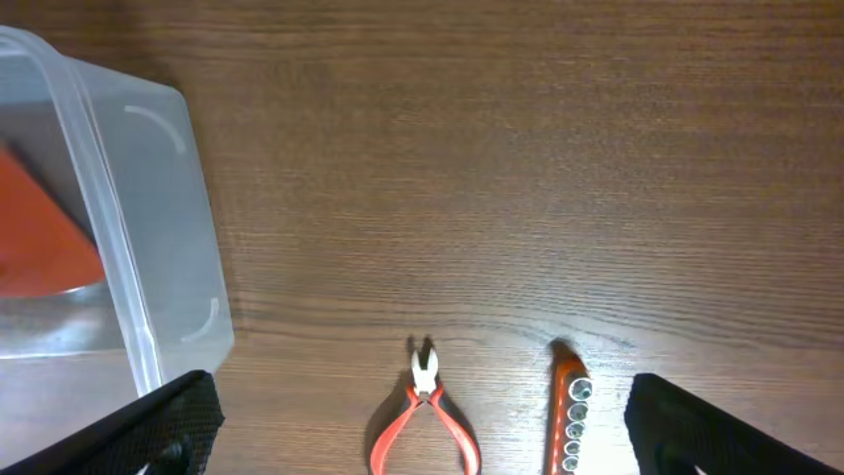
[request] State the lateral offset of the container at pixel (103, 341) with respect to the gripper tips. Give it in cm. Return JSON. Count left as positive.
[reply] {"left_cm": 21.0}
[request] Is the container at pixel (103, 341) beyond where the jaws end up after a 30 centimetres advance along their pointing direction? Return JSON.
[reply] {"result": false}
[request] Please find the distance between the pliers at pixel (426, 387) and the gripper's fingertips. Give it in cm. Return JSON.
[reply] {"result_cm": 19.0}
